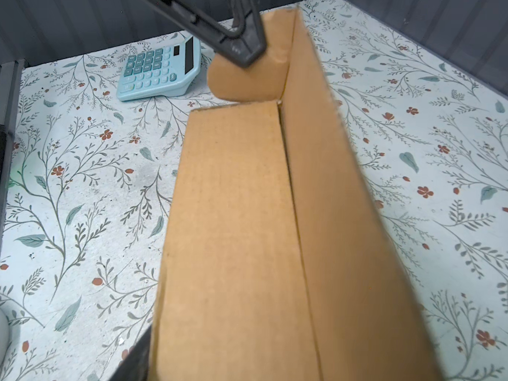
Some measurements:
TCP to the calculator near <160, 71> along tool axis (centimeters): 38.7
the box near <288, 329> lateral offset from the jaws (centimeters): 1.3 right
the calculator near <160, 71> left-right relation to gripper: left
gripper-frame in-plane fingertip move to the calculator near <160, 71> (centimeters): 13.5 left, then 6.8 up
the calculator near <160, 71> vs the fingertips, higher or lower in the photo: higher
